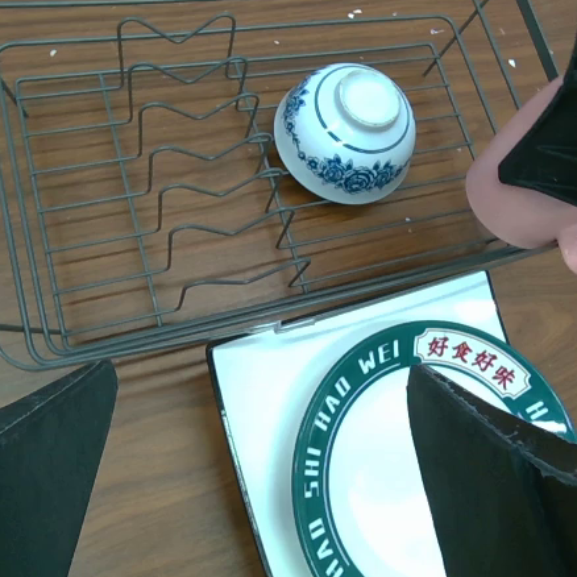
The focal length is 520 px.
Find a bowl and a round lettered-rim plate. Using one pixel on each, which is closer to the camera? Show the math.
Bowl: at (345, 128), depth ≈ 37.2 cm
Round lettered-rim plate: at (362, 517), depth ≈ 30.6 cm
Comparison: 30.6 < 37.2
Answer: round lettered-rim plate
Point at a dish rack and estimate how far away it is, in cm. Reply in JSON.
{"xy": [152, 214], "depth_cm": 39.8}
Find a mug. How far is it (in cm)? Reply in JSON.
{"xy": [526, 219], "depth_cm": 32.1}
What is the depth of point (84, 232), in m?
0.38
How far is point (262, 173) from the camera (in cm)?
42.3
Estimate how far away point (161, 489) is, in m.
0.35
